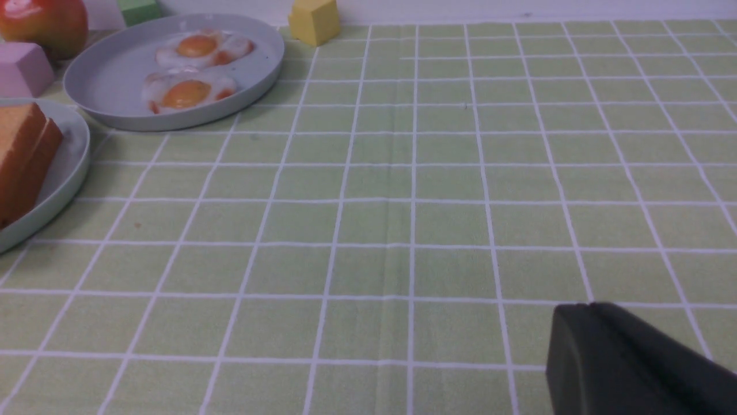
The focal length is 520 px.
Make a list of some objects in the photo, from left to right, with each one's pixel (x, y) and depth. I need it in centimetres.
1. brown bread slice: [21, 127], 34.1 cm
2. pink block: [26, 71], 44.6 cm
3. brown bread slice: [34, 175], 35.3 cm
4. gray plate: [68, 170], 37.1 cm
5. gray plate: [105, 80], 46.7 cm
6. fried egg: [178, 89], 43.7 cm
7. fried egg: [202, 49], 49.0 cm

